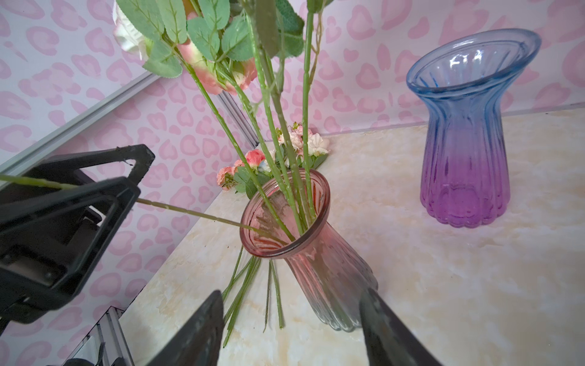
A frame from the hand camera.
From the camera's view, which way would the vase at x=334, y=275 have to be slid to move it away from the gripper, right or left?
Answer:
right
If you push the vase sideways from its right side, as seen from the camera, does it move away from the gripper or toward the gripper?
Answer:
toward the gripper
